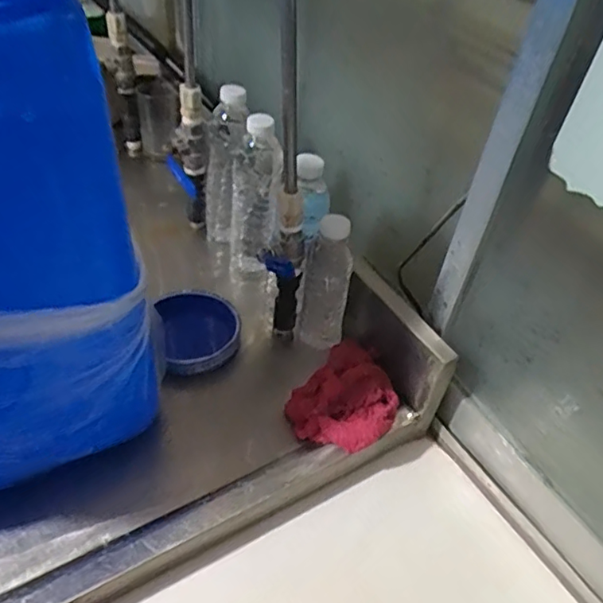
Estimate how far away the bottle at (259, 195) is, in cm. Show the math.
Endpoints: (259, 112), (251, 276)
True span ≈ 20.3 cm
Apparent span = √((259 − 251)² + (276 − 112)²) = 164 px
Focal length ≈ 560 px
Distance from the camera = focal length × true span ÷ apparent span = 560 × 20.3 ÷ 164 = 69.3 cm
